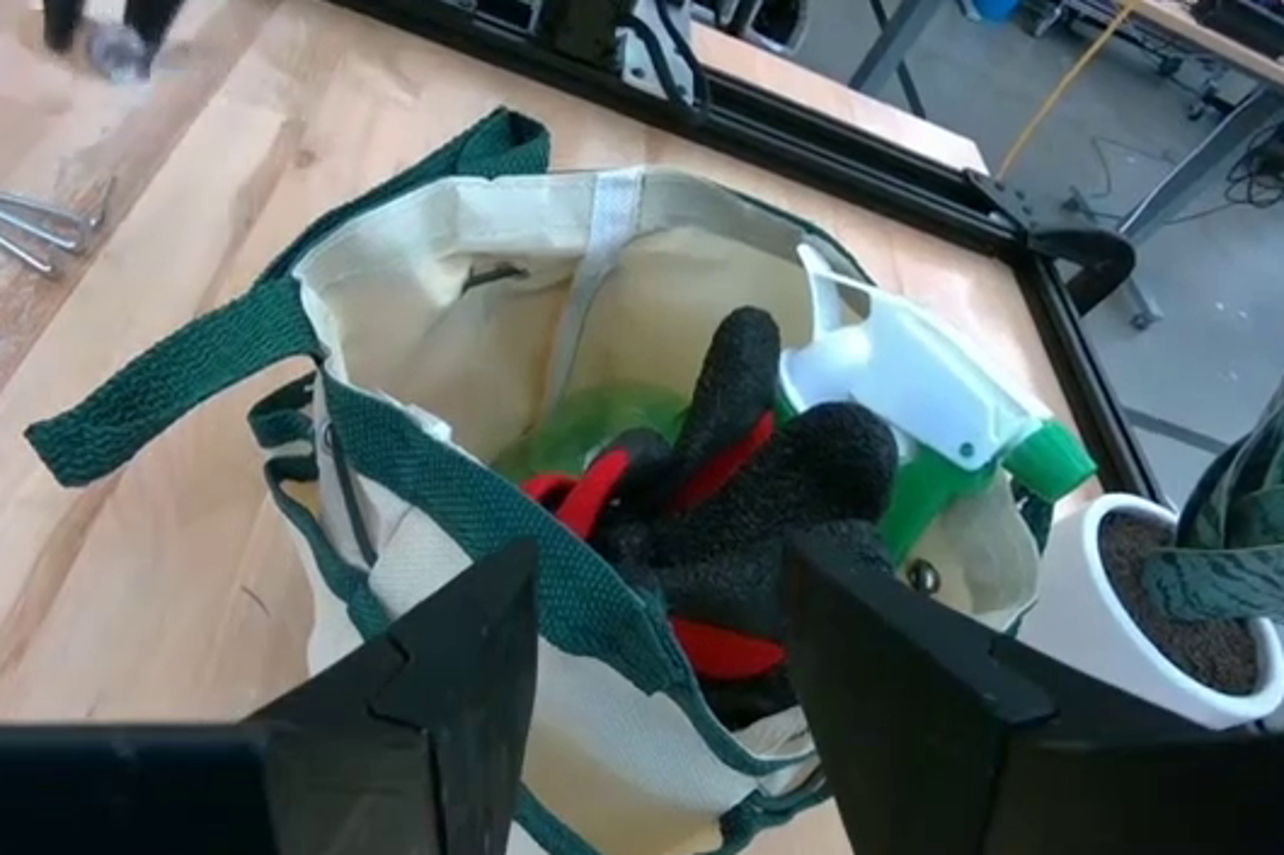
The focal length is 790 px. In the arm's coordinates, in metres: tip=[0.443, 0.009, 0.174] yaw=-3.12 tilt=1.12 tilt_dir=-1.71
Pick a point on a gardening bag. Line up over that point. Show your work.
Gardening bag: at (505, 427)
Where the gripper would land: (557, 696)
Gap right in the image ≈ -0.006 m
Gap up in the image ≈ 0.100 m
Image right, in the arm's axes = (cos(yaw), sin(yaw)) = (cos(-3.12), sin(-3.12)) = (-1.000, -0.022)
Image up, in the arm's axes = (-sin(yaw), cos(yaw)) = (0.022, -1.000)
Move = gap right × image right + gap up × image up = -0.006 × (-1.000, -0.022) + 0.100 × (0.022, -1.000) = (0.008, -0.100) m
New position = tip + move = (0.443, 0.009) + (0.008, -0.100) = (0.451, -0.091) m
Length of the move = √(0.008² + (-0.100)²) = 0.100 m
Lined up to begin with (within 0.02 m)? 0.100 ≥ 0.02, so no
